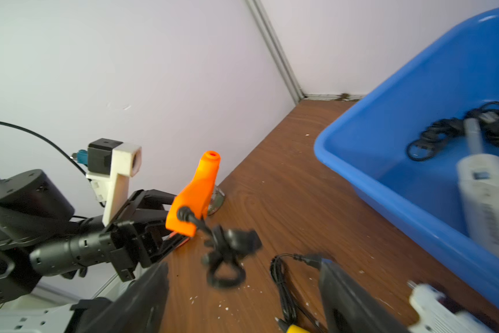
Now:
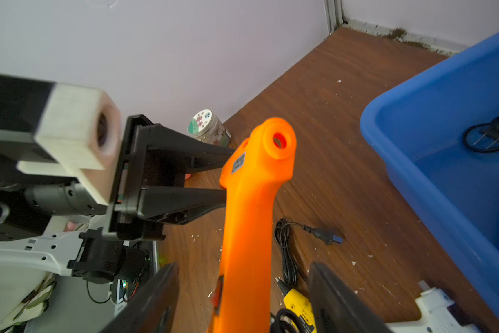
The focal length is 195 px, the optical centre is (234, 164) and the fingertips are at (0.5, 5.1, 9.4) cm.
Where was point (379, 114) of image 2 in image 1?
[329, 142]
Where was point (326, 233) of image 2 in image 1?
[315, 257]
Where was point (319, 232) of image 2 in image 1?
[309, 257]
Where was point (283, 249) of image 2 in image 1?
[279, 285]
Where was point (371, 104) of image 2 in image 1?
[320, 135]
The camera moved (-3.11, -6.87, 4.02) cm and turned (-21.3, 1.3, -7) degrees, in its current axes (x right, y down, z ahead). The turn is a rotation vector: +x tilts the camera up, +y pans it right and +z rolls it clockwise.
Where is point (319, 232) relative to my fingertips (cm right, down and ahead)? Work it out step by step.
Match in image 1: (309, 257)
Lens distortion: small
With the camera's turn undone = (309, 257) rotated by (21.3, -1.3, 7) degrees = (290, 185)
Shift in y = 185 - 232 = -47 px
Pixels from centre = 185 - 164 = 21 px
Depth = (focal length × move down - pixels from centre × move ahead) / shift = (195 × (-6.87) - 21 × 4.02) / (-47) = (-1339.65 - 84.42) / (-47) = -1424.07 / (-47) = 30.3 cm
Right of the camera ≈ 13.1 cm
Down from the camera ≈ 9.8 cm
Offset = (right, down, depth) - fingertips = (13.1, 9.8, 30.3) - (0.5, 5.1, 9.4) = (12.6, 4.7, 20.9) cm
Between the fingers? no
